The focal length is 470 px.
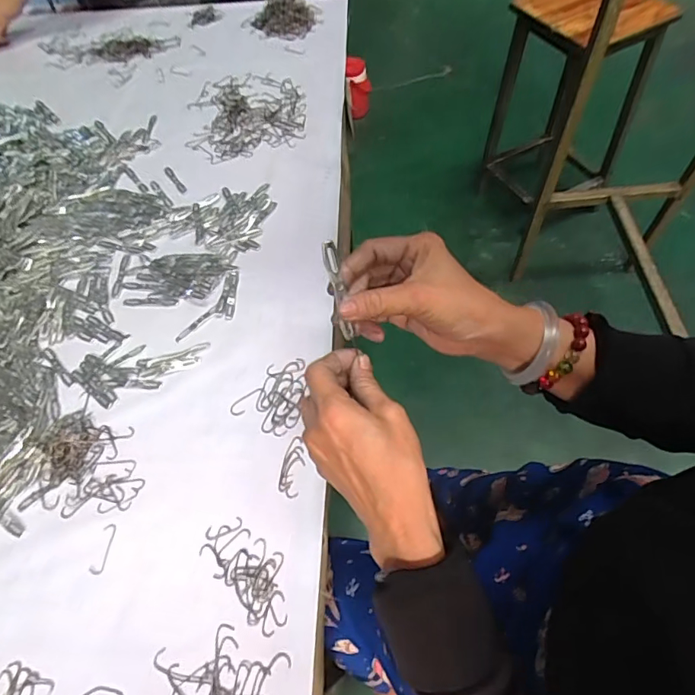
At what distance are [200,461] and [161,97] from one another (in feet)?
2.10

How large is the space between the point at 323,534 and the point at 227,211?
1.451 feet

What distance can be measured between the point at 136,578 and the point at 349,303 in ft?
1.05

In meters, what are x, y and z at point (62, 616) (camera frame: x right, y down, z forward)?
(-0.247, 0.234, 0.406)

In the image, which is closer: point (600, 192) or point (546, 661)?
point (546, 661)

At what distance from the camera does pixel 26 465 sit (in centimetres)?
47.1

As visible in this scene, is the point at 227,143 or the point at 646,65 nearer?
the point at 227,143

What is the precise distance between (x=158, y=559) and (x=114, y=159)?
58.9 centimetres

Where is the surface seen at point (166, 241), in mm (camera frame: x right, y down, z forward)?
(-239, -140, 626)

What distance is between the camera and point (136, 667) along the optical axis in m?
0.38

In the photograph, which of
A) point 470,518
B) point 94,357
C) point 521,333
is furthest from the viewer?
point 470,518

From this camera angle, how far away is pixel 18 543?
43.8cm

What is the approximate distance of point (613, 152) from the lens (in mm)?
1565

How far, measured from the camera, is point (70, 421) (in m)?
0.50

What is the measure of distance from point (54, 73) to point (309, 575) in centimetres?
99.9

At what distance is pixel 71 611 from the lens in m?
0.41

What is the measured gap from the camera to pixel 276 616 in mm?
393

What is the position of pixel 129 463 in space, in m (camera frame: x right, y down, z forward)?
(-0.220, 0.118, 0.474)

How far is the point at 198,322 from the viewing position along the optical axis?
1.829 feet

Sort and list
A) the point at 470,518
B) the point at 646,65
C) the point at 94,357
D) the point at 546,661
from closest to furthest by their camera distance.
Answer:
the point at 546,661
the point at 94,357
the point at 470,518
the point at 646,65

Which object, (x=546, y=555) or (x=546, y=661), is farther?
(x=546, y=555)

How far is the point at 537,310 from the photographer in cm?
34.4

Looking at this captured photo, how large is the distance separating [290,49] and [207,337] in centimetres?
59.9
